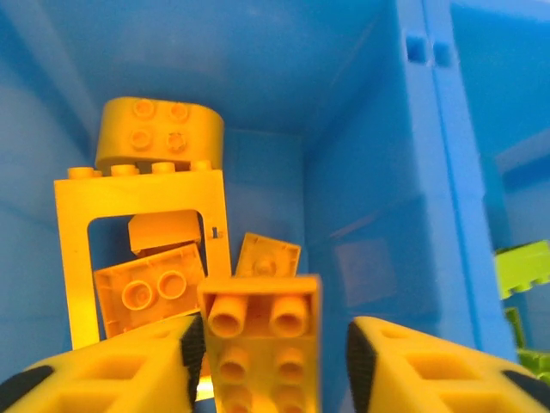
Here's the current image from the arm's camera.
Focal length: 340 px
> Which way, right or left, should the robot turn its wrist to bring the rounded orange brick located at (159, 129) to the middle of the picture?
left
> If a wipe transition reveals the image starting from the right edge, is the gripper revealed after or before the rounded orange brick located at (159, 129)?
before
